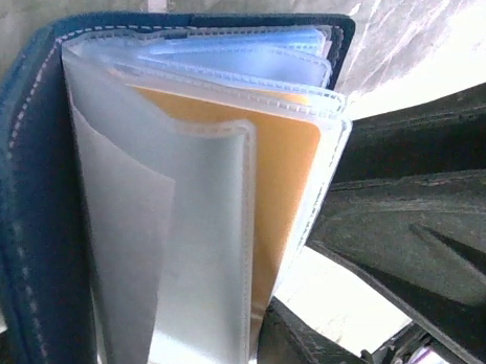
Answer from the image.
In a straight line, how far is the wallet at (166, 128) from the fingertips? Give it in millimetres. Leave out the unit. 72
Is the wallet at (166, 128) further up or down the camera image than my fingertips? up
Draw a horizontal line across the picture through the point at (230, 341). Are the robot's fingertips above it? yes
